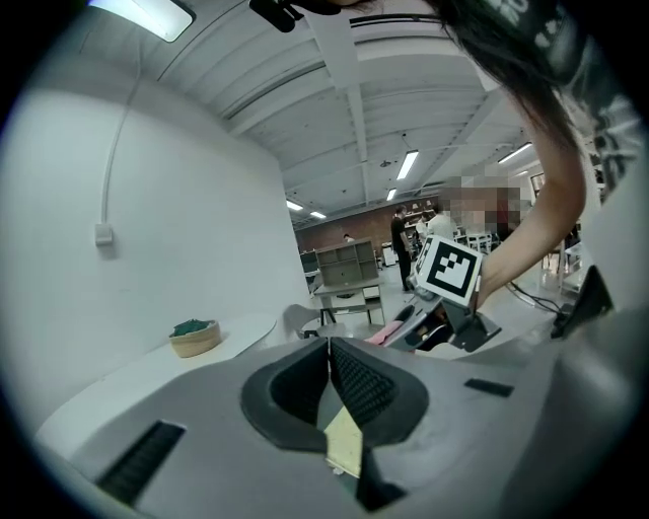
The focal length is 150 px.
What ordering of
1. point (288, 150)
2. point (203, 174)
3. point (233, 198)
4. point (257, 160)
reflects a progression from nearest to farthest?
point (203, 174)
point (233, 198)
point (257, 160)
point (288, 150)

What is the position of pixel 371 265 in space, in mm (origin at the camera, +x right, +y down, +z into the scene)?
(687, 76, 2193)

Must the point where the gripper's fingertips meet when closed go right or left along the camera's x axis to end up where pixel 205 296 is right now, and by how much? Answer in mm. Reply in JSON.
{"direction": "left", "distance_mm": 762}

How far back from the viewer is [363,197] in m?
4.672

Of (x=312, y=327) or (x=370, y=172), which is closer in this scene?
(x=312, y=327)

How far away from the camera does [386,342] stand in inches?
7.66

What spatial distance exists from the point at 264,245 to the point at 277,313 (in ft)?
2.297

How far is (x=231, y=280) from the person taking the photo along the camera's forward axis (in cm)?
104.1

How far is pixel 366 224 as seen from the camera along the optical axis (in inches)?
191.45

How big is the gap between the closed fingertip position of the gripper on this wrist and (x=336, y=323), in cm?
171.0

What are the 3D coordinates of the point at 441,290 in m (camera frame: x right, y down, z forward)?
(0.132, 0.034, 0.147)

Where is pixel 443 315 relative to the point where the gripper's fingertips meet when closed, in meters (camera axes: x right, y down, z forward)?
(0.141, 0.017, 0.048)

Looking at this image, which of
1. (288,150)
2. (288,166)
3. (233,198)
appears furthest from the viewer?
(288,166)

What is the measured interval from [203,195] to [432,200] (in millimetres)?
6082

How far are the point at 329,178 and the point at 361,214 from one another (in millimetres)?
2003

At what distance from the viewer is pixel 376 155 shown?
254.6cm

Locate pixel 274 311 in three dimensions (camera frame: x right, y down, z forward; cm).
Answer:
(-49.5, 50.8, 141.4)

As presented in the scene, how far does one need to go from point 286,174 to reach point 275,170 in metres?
0.774

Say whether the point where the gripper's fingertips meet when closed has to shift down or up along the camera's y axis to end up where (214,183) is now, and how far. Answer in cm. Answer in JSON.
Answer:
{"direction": "up", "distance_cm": 66.3}

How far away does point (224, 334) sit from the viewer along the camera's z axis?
0.588 m

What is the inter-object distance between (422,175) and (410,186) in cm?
72.3

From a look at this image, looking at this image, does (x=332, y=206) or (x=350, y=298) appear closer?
(x=350, y=298)

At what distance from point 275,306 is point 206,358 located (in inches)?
41.63

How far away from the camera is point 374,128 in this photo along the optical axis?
1.785 meters

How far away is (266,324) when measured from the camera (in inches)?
24.68

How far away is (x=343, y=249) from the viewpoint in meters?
2.295

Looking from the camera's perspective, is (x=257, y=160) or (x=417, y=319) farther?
(x=257, y=160)
